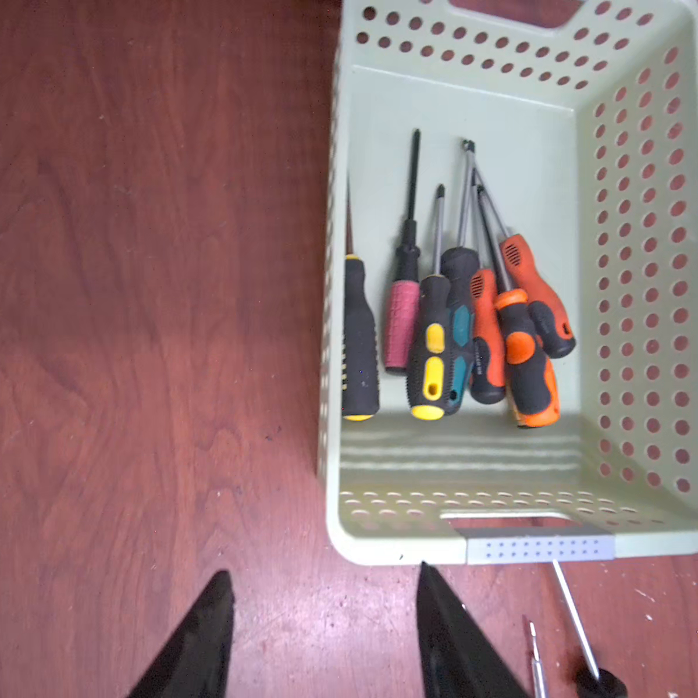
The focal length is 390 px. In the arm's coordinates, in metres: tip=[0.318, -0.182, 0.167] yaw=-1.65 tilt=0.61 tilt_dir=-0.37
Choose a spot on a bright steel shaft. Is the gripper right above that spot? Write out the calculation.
Bright steel shaft: pixel (591, 662)
Where the gripper would land: (283, 468)
Gap right in the image: about 0.204 m
Gap up in the image: about -0.124 m
Image right, in the arm's axes = (cos(yaw), sin(yaw)) = (cos(-1.65), sin(-1.65)) = (-0.079, -0.997)
Image up, in the arm's axes = (-sin(yaw), cos(yaw)) = (0.997, -0.079)
Move = gap right * image right + gap up * image up = 0.204 * (-0.079, -0.997) + (-0.124) * (0.997, -0.079) = (-0.140, -0.194) m
New position = tip + move = (0.318, -0.182) + (-0.140, -0.194) = (0.178, -0.376) m
Length of the move = sqrt((-0.140)^2 + (-0.194)^2) = 0.239 m
Lined up (within 0.02 m)? 0.239 >= 0.02, so no
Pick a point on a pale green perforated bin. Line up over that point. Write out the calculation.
Pale green perforated bin: pixel (579, 103)
Where the gripper would land: (283, 468)
Gap right in the image: about 0.224 m
Gap up in the image: about 0.250 m
Image right, in the arm's axes = (cos(yaw), sin(yaw)) = (cos(-1.65), sin(-1.65)) = (-0.079, -0.997)
Image up, in the arm's axes = (-sin(yaw), cos(yaw)) = (0.997, -0.079)
Move = gap right * image right + gap up * image up = 0.224 * (-0.079, -0.997) + 0.250 * (0.997, -0.079) = (0.232, -0.243) m
New position = tip + move = (0.318, -0.182) + (0.232, -0.243) = (0.550, -0.425) m
Length of the move = sqrt(0.232^2 + (-0.243)^2) = 0.336 m
Lined up before the move (within 0.02 m)? 0.336 >= 0.02, so no
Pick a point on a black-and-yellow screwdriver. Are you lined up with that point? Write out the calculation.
Black-and-yellow screwdriver: pixel (428, 362)
Where the gripper would land: (283, 468)
Gap right in the image: about 0.077 m
Gap up in the image: about 0.059 m
Image right, in the arm's axes = (cos(yaw), sin(yaw)) = (cos(-1.65), sin(-1.65)) = (-0.079, -0.997)
Image up, in the arm's axes = (-sin(yaw), cos(yaw)) = (0.997, -0.079)
Move = gap right * image right + gap up * image up = 0.077 * (-0.079, -0.997) + 0.059 * (0.997, -0.079) = (0.053, -0.081) m
New position = tip + move = (0.318, -0.182) + (0.053, -0.081) = (0.371, -0.263) m
Length of the move = sqrt(0.053^2 + (-0.081)^2) = 0.097 m
Lined up (within 0.02 m)? 0.097 >= 0.02, so no
